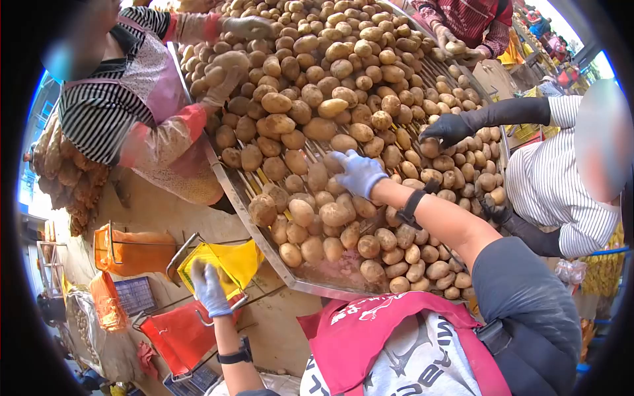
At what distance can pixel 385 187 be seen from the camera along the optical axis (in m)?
0.383

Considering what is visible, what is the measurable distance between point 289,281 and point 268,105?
422mm

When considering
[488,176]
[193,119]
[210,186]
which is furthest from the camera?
[210,186]

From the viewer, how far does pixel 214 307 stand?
30.9 centimetres

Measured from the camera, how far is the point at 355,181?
424 millimetres

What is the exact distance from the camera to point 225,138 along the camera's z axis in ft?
1.544

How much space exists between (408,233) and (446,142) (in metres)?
0.266

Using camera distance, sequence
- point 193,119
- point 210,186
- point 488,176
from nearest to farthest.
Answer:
point 193,119 → point 488,176 → point 210,186

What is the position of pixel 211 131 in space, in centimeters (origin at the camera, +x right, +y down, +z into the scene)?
(-33.1, -18.7, 48.1)

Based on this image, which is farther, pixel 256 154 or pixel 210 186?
pixel 210 186

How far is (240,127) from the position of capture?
0.491 m

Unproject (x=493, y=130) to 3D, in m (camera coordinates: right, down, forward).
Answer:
(0.659, -0.268, 0.579)

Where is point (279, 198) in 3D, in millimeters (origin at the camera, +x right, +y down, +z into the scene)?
(-119, 1, 483)

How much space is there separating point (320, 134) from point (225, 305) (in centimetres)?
45.6

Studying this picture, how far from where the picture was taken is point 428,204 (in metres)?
0.327

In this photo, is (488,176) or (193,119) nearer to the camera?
(193,119)

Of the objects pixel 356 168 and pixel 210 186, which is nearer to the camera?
pixel 356 168

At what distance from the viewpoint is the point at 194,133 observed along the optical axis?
412 mm

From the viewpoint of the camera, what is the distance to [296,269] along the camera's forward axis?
497 millimetres

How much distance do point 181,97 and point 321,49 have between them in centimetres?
45.2

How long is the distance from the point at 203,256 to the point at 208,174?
315mm

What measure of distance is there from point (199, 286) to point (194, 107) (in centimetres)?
41.9

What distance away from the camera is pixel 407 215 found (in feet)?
1.187
